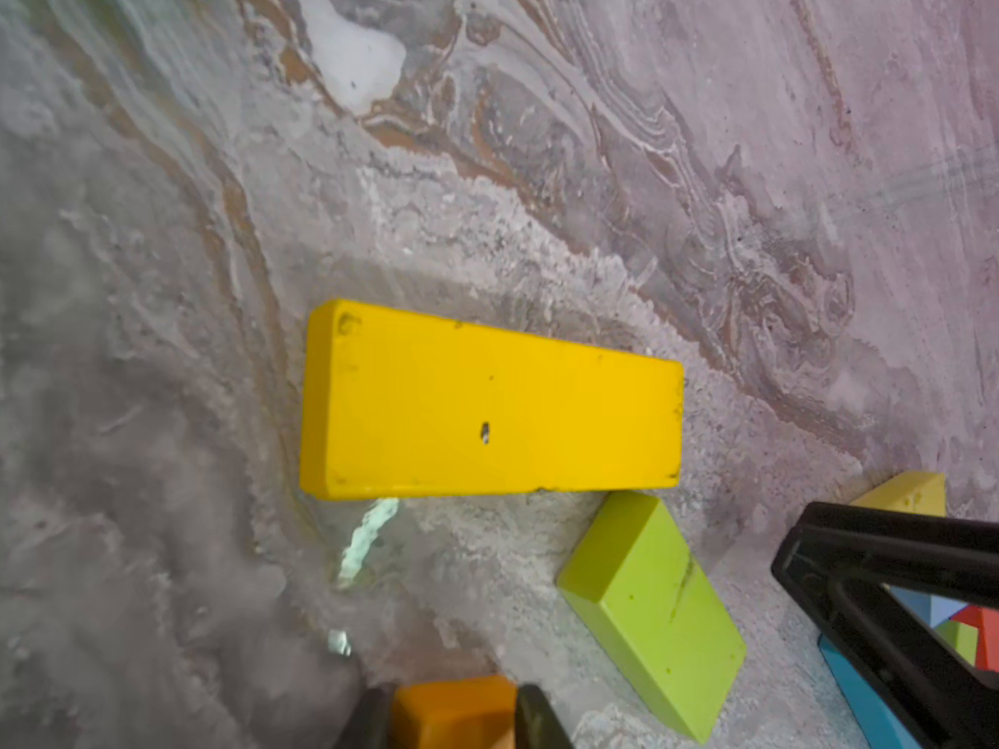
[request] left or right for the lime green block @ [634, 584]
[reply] Right
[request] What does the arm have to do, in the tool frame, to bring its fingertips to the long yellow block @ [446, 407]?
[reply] Left 0.001 m, up 0.051 m, forward 0.018 m
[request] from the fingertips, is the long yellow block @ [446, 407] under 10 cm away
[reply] Yes
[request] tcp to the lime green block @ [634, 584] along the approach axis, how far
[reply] 0.026 m
